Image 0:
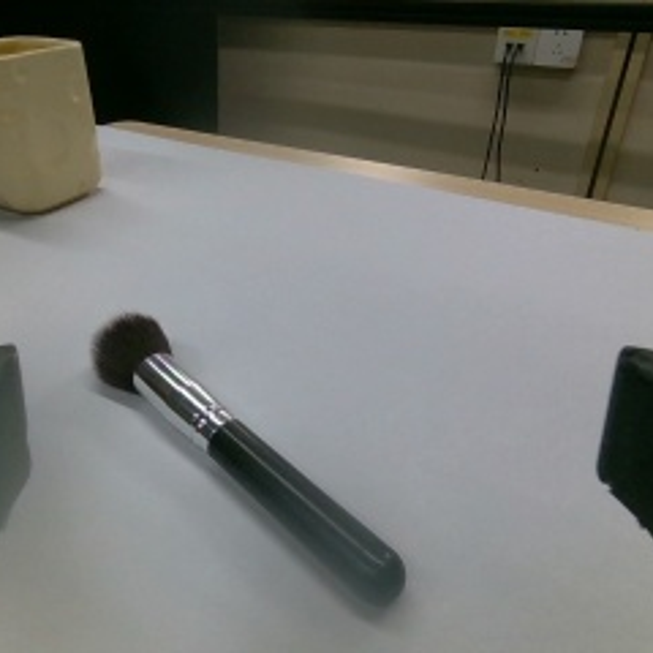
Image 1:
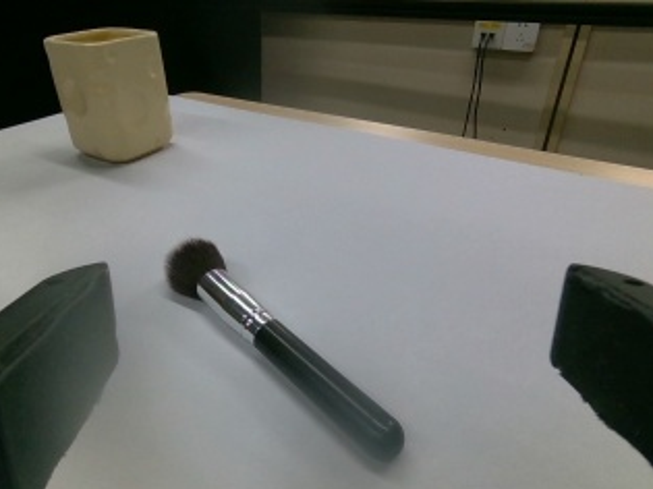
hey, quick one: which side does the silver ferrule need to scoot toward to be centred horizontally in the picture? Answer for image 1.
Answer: Right
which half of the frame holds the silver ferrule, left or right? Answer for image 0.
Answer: Left
